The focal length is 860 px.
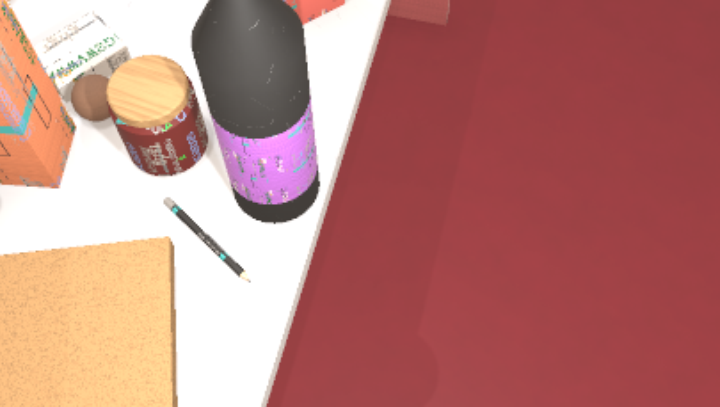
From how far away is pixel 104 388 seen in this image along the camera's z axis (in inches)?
29.51

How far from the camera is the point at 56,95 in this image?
33.46 inches

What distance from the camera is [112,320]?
77.9 centimetres

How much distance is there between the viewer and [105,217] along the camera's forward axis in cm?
85.7

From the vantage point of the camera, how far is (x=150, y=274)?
801 millimetres

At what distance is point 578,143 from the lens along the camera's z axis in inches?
66.33
